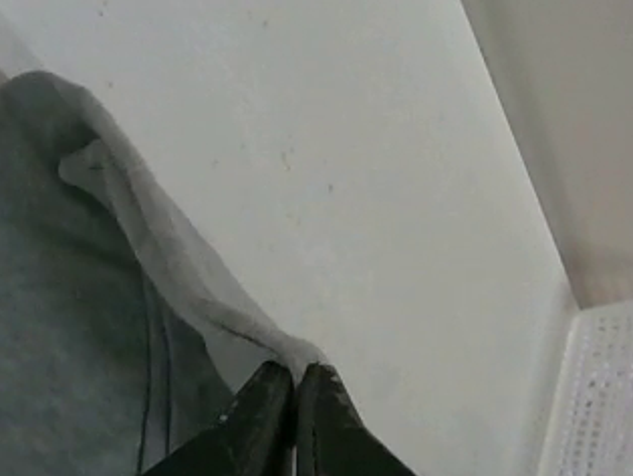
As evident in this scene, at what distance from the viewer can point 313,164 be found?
394 mm

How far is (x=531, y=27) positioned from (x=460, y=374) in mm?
255

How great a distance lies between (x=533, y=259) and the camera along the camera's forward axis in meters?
0.70

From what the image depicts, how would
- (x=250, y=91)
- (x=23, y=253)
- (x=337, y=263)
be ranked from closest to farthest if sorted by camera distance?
(x=23, y=253)
(x=250, y=91)
(x=337, y=263)

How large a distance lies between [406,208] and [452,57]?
0.385ft

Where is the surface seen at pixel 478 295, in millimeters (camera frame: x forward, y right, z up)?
(592, 123, -44)

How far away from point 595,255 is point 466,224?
0.30m

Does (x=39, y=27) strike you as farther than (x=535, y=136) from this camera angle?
No

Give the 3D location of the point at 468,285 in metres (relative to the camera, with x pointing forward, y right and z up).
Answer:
(0.575, 0.112, -0.035)

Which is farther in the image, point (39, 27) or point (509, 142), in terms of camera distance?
point (509, 142)

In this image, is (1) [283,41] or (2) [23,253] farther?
(1) [283,41]

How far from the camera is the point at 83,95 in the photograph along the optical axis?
0.27 metres

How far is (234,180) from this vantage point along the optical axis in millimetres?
343

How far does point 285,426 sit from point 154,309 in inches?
7.33

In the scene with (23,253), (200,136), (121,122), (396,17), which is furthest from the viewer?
(396,17)

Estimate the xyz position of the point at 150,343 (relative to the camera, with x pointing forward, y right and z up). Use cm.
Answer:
(29.3, -6.2, -4.0)

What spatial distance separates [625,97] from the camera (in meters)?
0.60

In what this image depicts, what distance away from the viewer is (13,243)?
0.812 feet

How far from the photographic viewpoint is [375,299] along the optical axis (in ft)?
1.49

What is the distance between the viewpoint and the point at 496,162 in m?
0.61

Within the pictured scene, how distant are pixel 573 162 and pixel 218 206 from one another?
44.5 centimetres

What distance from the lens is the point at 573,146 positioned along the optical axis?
669 millimetres

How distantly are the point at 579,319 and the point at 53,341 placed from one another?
0.67 metres
